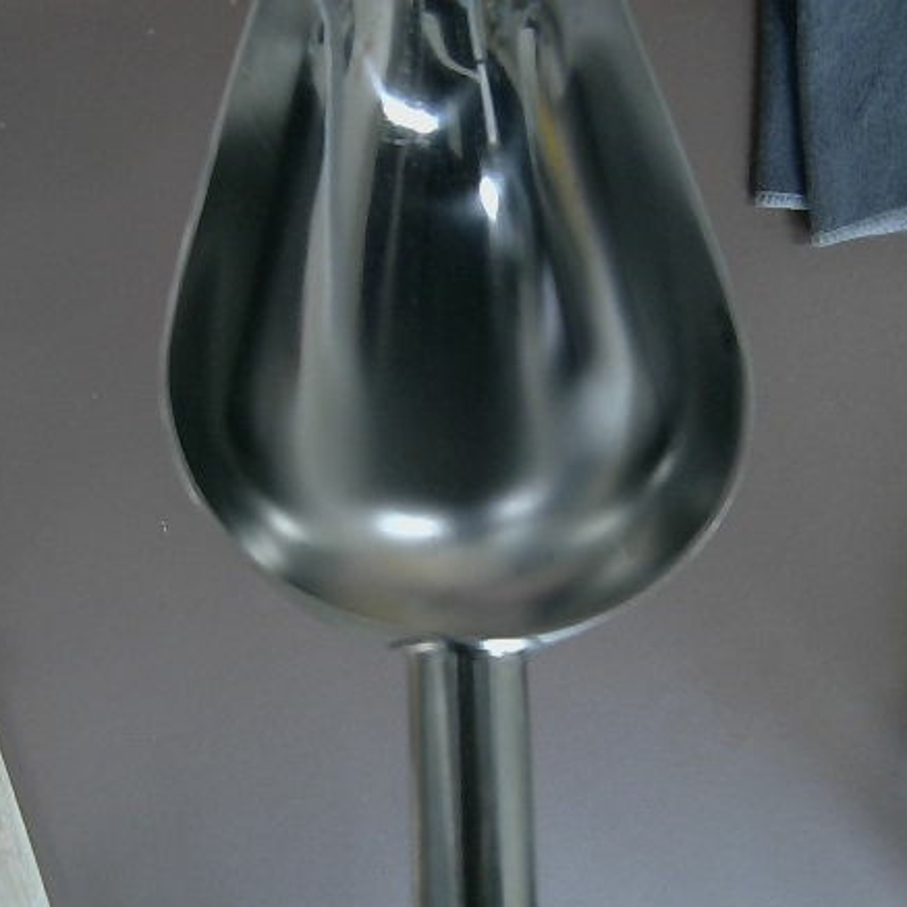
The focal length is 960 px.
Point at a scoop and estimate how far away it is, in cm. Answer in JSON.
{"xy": [455, 368], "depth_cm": 11.8}
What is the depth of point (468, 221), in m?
0.12
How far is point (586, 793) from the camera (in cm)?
45.2
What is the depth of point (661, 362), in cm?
12.5
